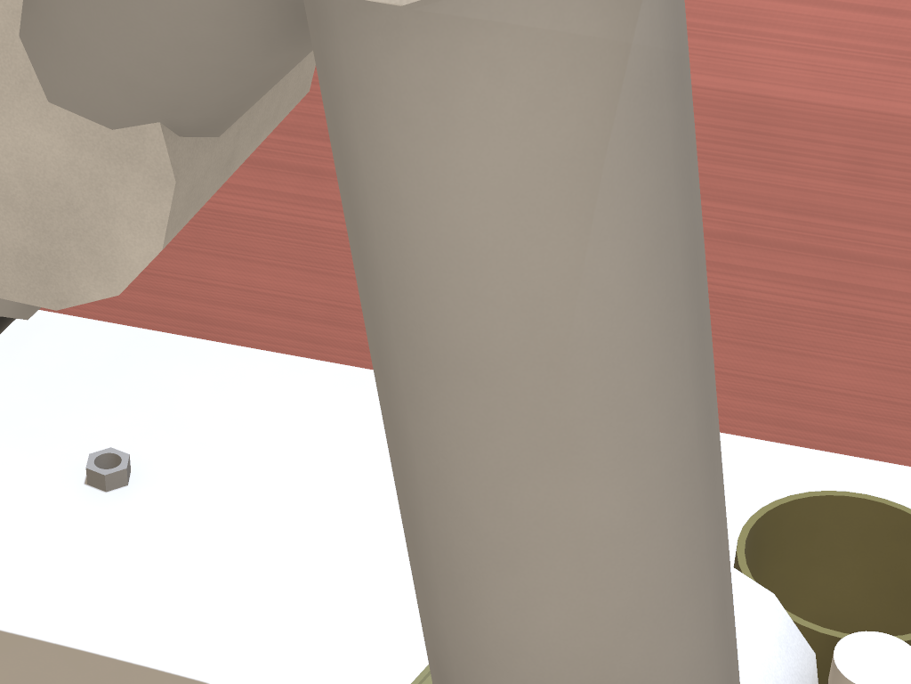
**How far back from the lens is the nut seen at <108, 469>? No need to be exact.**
Approximately 86 centimetres.

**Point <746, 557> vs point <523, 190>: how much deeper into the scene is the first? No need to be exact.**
Approximately 34 centimetres.

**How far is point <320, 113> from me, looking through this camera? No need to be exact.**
Approximately 105 centimetres.

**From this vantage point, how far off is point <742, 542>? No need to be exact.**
Approximately 69 centimetres.

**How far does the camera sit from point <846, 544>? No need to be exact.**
Approximately 73 centimetres.

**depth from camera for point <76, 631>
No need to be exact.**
Approximately 78 centimetres.

